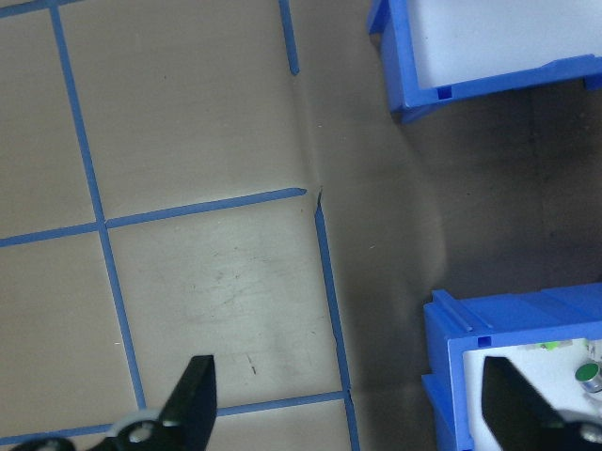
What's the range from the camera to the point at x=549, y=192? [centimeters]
45.9

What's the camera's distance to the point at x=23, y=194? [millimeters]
482

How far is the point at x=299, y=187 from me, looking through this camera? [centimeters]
46.9

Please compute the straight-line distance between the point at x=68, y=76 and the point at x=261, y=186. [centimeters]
23.8

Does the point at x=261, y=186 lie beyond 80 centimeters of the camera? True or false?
False.

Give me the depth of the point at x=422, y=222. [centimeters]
46.8

